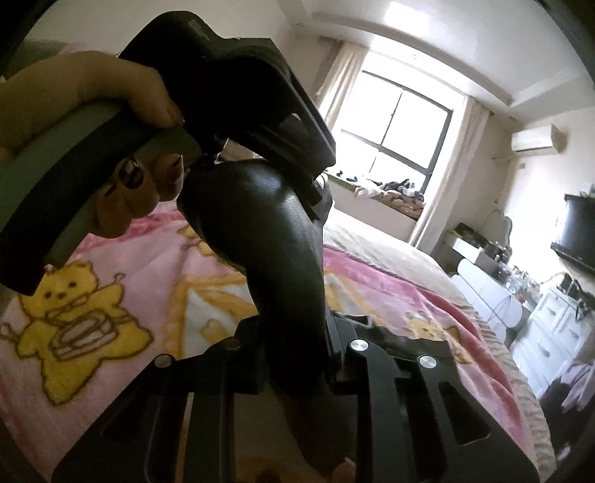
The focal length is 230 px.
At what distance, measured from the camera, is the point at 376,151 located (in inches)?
117.24

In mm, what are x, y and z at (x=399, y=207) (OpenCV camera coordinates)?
(1297, -464, 2628)

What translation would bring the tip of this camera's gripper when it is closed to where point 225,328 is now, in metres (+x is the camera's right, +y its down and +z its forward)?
(-0.090, 0.070, 0.137)

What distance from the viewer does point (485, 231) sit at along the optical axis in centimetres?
211.2

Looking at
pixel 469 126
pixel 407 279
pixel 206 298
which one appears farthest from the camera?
pixel 469 126

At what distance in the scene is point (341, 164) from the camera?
119.20 inches

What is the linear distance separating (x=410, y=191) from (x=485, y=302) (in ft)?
5.647

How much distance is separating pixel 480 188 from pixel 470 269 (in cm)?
126.7

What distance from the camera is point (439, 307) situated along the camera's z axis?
1.917ft

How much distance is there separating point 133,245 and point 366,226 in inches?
55.47

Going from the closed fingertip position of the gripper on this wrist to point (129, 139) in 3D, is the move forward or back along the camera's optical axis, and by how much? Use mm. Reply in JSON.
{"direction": "back", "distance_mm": 73}

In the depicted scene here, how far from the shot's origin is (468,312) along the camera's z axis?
677mm

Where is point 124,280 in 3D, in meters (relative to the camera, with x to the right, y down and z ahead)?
(-0.237, 0.050, 0.249)

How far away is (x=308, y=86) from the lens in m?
2.488

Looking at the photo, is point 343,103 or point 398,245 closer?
point 398,245

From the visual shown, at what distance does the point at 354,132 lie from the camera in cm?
299.5

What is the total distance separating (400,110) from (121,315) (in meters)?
3.731

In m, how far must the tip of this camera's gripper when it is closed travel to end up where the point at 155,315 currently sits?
0.204

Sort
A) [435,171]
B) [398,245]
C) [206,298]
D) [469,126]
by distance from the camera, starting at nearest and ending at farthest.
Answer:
[206,298], [398,245], [469,126], [435,171]

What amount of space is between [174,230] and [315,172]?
1.351 ft

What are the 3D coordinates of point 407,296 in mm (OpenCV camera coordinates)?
(317, 147, 586)

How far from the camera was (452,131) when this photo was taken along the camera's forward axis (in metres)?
2.260

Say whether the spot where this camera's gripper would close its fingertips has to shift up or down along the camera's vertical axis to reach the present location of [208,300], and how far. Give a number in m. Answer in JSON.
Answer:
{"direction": "down", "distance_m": 0.043}

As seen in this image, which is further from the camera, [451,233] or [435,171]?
[435,171]

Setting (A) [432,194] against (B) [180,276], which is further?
(A) [432,194]

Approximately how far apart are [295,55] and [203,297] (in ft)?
11.208

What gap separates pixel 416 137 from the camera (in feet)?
9.164
